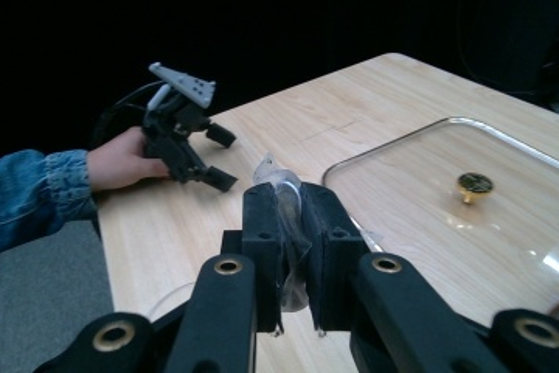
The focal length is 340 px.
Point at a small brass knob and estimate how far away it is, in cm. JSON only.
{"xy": [474, 182], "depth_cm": 34.4}
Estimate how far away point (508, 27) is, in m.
1.31
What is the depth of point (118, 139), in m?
0.42
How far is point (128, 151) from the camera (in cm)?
41.6
